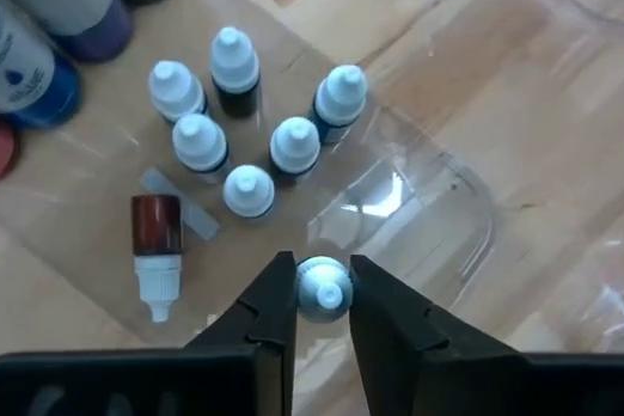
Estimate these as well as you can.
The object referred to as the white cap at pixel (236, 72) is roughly 2.3 cm long.
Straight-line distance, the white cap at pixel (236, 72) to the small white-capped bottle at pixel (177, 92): 2.2 cm.
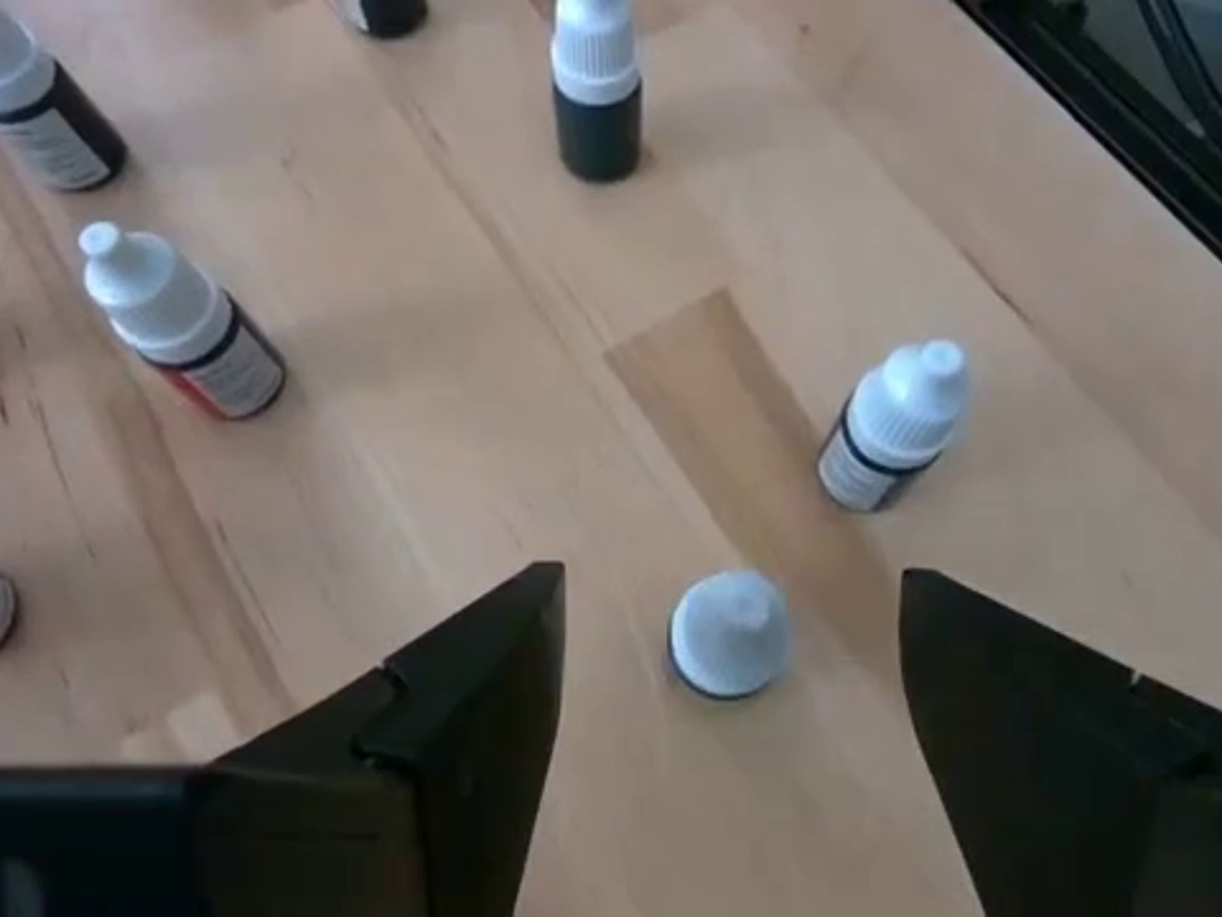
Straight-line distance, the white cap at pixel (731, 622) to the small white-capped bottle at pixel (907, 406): 4.4 cm.
